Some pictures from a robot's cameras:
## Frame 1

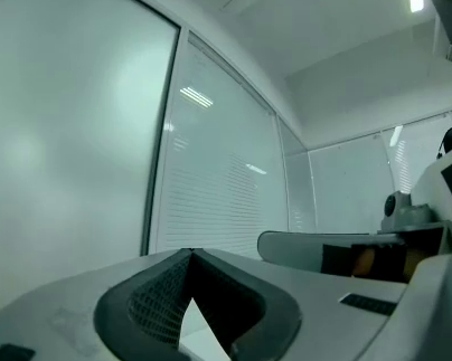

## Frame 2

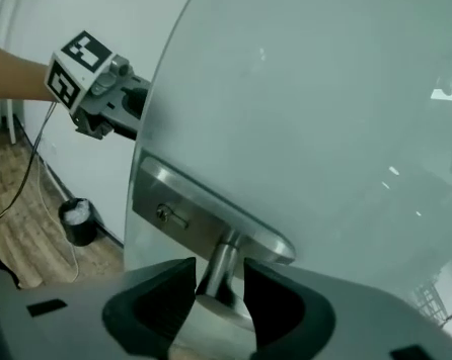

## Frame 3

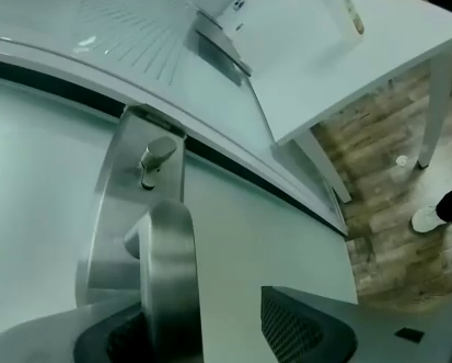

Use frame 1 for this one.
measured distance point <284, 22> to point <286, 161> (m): 1.91
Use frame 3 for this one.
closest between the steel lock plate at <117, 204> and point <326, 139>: steel lock plate at <117, 204>
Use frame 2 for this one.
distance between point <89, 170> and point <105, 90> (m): 0.81
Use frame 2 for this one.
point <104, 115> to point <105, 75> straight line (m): 0.05
